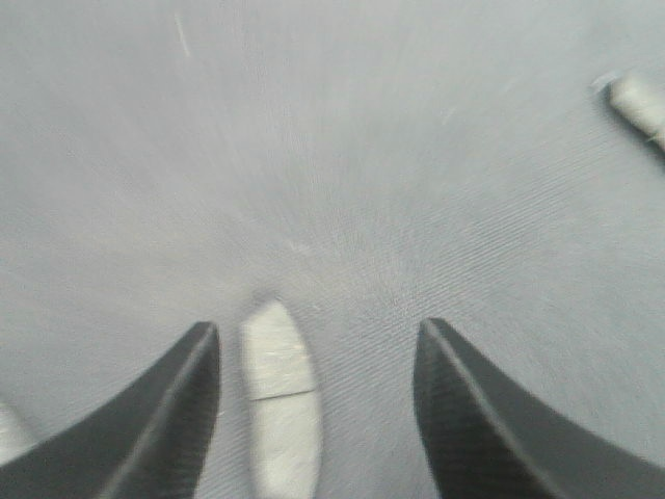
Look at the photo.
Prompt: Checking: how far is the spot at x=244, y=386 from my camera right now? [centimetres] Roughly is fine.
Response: 28

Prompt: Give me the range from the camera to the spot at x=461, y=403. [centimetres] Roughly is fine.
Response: 9

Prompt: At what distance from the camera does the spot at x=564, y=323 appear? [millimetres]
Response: 326

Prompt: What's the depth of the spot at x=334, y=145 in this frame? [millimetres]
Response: 339

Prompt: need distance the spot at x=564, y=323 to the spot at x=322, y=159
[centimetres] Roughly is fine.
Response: 19

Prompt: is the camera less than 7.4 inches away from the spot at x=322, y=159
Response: no

